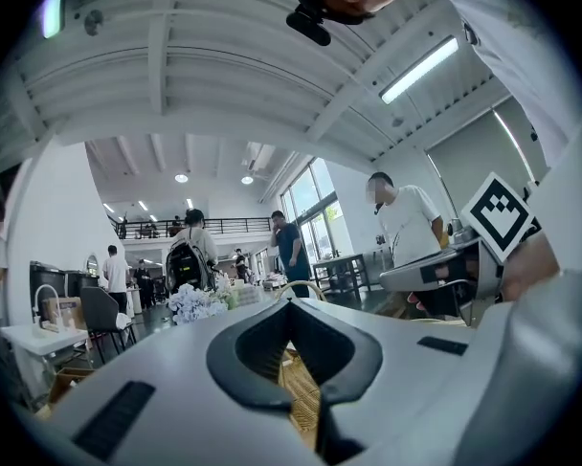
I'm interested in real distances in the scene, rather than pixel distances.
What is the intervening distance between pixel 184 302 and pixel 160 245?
5595mm

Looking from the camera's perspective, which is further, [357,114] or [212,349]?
[357,114]

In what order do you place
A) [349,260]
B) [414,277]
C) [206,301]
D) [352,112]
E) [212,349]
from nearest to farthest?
[212,349]
[414,277]
[206,301]
[352,112]
[349,260]

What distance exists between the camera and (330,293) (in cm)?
282.1

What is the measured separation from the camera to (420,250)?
2.672 feet

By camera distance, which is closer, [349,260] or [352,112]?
[352,112]

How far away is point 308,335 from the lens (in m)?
0.08

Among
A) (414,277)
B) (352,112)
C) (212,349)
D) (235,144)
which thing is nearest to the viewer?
(212,349)

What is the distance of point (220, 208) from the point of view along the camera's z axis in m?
5.25

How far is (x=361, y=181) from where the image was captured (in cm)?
320.8

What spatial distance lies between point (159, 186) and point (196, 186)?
134.4 cm

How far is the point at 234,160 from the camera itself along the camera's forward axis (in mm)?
4301

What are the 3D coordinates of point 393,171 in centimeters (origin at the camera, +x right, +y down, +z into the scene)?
(216.0, -127.5, 252.5)

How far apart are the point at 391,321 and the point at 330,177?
14.146 feet

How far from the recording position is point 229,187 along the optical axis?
5.44 meters

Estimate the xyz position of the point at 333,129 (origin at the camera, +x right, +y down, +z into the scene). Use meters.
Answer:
(0.660, -1.585, 1.887)

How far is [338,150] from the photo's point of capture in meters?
2.16

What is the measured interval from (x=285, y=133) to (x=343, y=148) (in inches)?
46.03

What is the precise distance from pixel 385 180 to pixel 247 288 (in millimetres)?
1867

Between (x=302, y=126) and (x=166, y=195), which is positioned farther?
(x=166, y=195)

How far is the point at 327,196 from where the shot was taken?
13.908ft

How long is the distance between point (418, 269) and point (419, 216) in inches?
41.37

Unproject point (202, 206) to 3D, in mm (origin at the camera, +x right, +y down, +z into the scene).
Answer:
(-3326, -1006, 4856)
